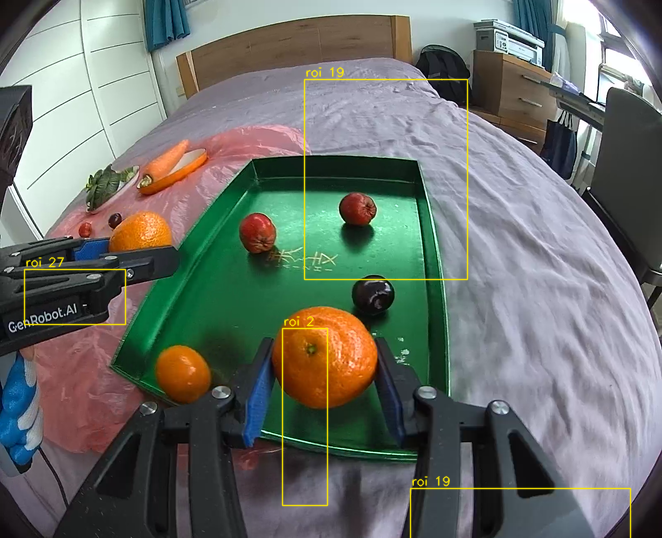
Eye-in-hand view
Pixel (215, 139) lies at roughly 18.3 inches from the camera.
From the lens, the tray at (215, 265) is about 8.9 inches away.
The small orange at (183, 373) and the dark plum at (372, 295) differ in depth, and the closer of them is the small orange.
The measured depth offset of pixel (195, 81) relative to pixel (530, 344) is 43.1 inches.
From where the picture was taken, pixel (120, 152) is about 42.1 inches away.
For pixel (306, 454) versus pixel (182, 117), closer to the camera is pixel (306, 454).
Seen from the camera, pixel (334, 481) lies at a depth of 4.1 inches.
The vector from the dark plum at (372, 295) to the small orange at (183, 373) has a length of 5.1 inches.
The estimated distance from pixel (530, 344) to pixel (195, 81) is 81.8 inches.
